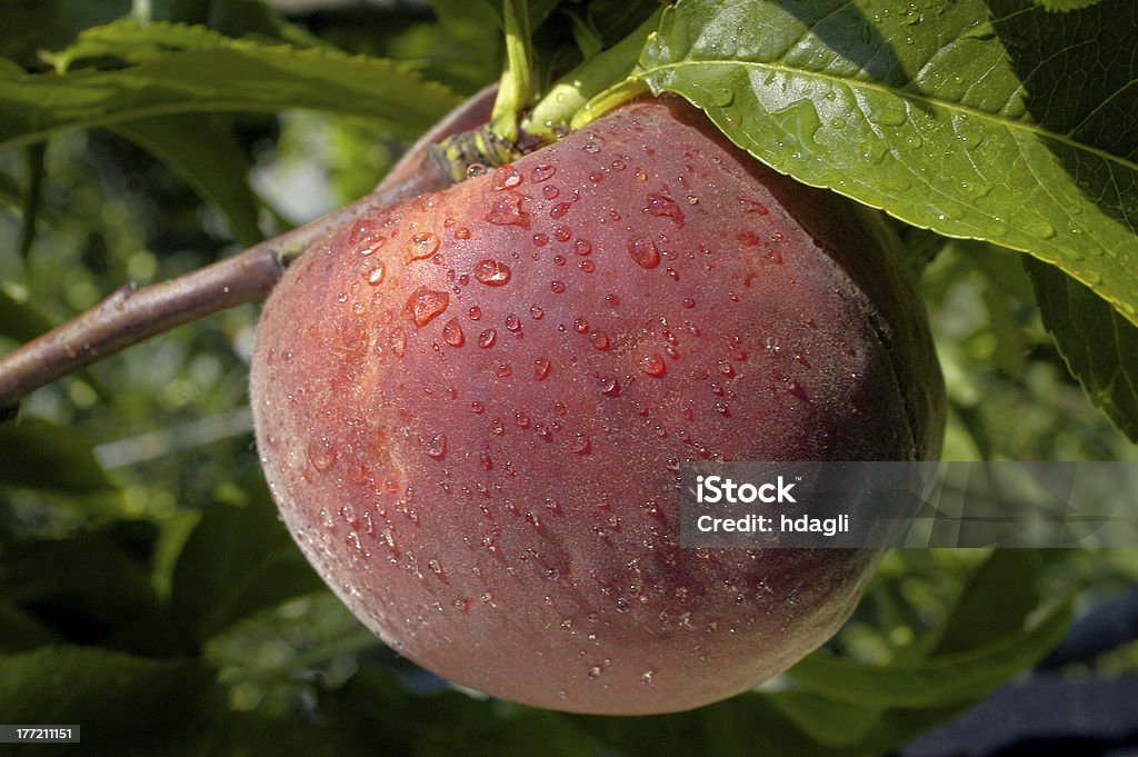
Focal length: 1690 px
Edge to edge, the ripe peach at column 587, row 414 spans 7.0 centimeters.
